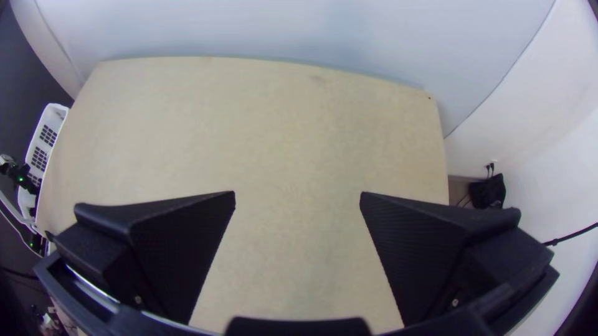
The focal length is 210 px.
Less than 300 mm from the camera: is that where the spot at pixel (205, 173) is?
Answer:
No
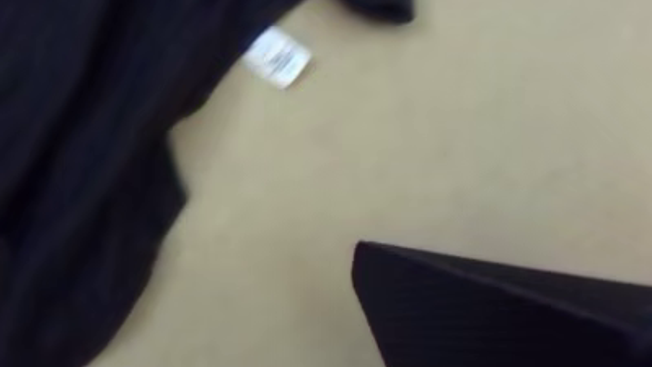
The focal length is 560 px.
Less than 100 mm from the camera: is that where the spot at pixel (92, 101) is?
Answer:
No
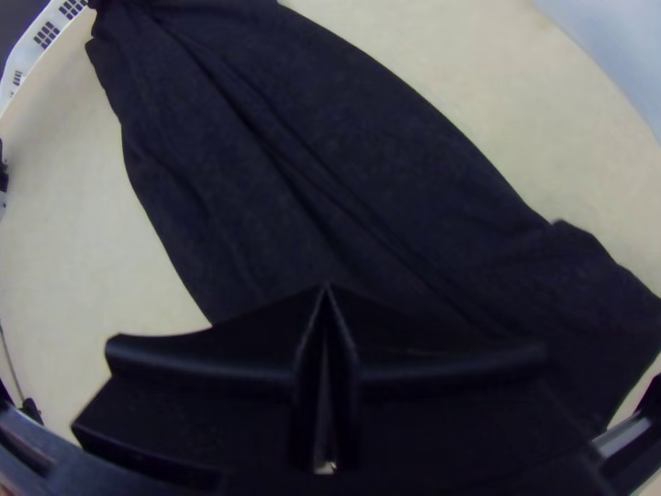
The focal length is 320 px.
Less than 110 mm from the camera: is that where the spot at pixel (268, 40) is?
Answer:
No
